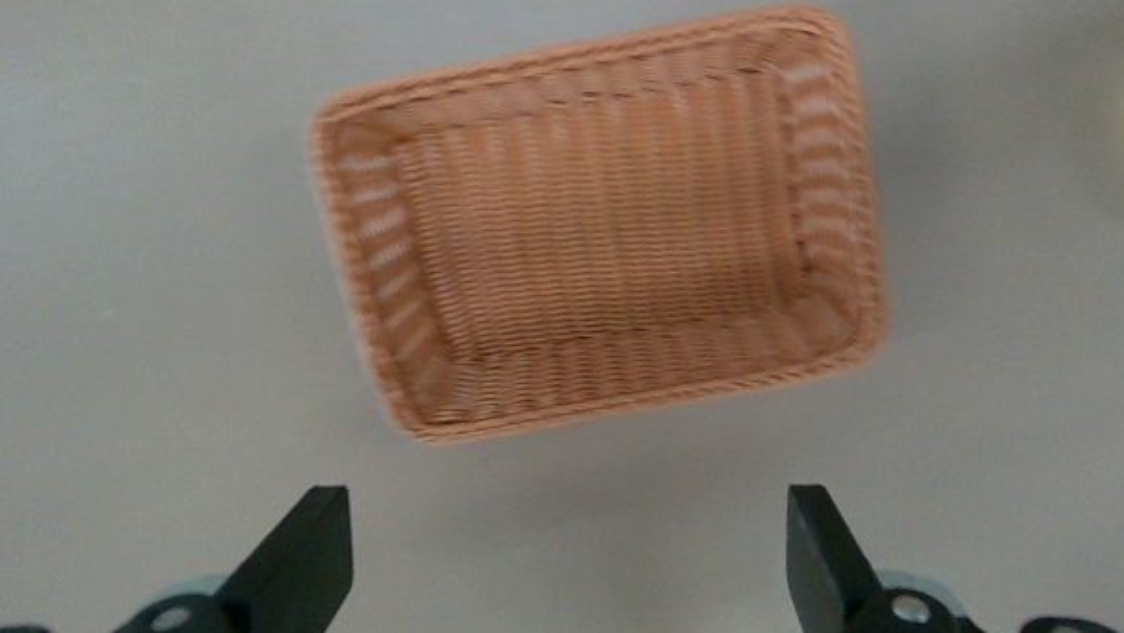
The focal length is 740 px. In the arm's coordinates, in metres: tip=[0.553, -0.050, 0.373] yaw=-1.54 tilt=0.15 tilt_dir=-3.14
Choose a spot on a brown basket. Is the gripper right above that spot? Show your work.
Brown basket: at (626, 222)
Going straight down, the gripper lands at: (604, 184)
Error right in the picture ≈ 0.014 m
Error up in the picture ≈ -0.028 m
Picture right, in the arm's axes = (cos(yaw), sin(yaw)) = (cos(-1.54), sin(-1.54)) = (0.031, -1.000)
Picture up, in the arm's axes = (-sin(yaw), cos(yaw)) = (1.000, 0.031)
Move = error right × picture right + error up × picture up = 0.014 × (0.031, -1.000) + (-0.028) × (1.000, 0.031) = (-0.028, -0.015) m
Goal = tip + move = (0.553, -0.050) + (-0.028, -0.015) = (0.525, -0.065) m
Length of the move = √((-0.028)² + (-0.015)²) = 0.032 m
Lined up (within 0.02 m)? 0.032 ≥ 0.02, so no
